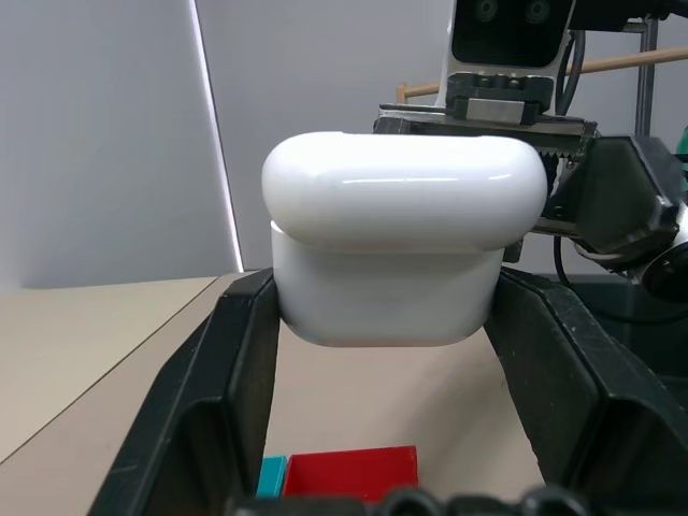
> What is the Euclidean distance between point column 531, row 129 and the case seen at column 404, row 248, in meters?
Roughly 0.095 meters.
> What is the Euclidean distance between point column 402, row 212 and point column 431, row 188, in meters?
Roughly 0.006 meters.
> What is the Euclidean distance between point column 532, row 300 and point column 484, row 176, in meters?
Roughly 0.025 meters.
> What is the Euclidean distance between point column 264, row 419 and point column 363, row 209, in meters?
Roughly 0.044 meters.
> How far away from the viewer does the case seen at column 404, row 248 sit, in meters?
Roughly 0.078 meters.
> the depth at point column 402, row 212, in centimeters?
Roughly 7.3 centimeters.
